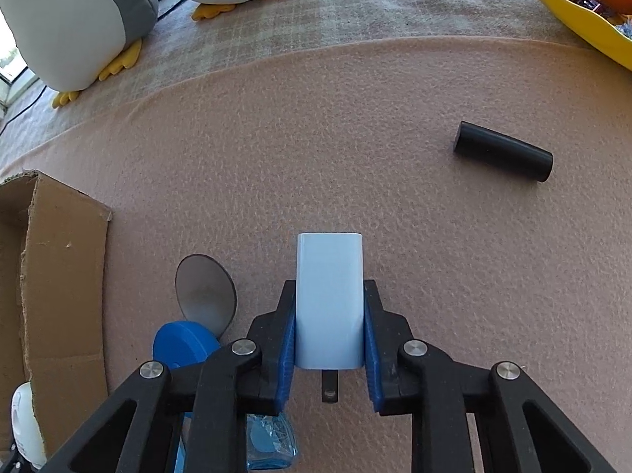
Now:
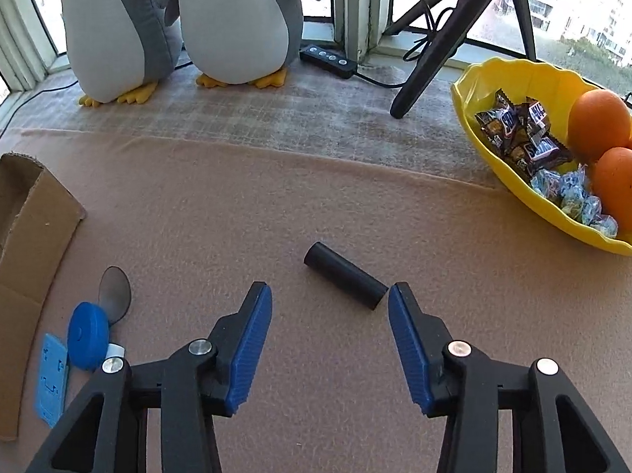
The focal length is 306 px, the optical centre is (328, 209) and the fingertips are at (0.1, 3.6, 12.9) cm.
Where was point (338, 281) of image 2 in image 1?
[501, 160]
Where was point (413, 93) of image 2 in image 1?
out of view
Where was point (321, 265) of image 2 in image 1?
[479, 145]
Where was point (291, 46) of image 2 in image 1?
out of view
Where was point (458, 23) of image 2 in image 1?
out of view
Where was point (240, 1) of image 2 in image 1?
out of view
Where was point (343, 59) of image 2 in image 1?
out of view
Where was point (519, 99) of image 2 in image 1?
out of view
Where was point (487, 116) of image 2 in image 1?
out of view
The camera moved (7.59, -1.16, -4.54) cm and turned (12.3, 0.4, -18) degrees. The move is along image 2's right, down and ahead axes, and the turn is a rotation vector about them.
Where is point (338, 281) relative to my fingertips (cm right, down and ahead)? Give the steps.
Same point in image 1: (501, 160)
Lens distortion: too large to triangulate
Estimated depth ≈ 17.4 cm
Right of the camera = (x - centre x) × depth / focal length = (338 - 328) × 17.4 / 306 = 0.6 cm
Down from the camera = (y - centre y) × depth / focal length = (281 - 209) × 17.4 / 306 = 4.1 cm
Offset = (right, down, depth) - fingertips = (0.6, 4.1, 17.4) - (0.1, 3.6, 12.9) = (0.5, 0.5, 4.5) cm
Between the fingers? no
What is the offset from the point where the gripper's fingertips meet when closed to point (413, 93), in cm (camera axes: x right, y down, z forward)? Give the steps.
Same point in image 1: out of view, so can't triangulate
Estimated depth ≈ 24.4 cm
Right of the camera ≈ 7.4 cm
Down from the camera ≈ -10.0 cm
Offset = (right, down, depth) - fingertips = (7.4, -10.0, 24.4) - (0.1, 3.6, 12.9) = (7.3, -13.6, 11.5) cm
Between the fingers? no
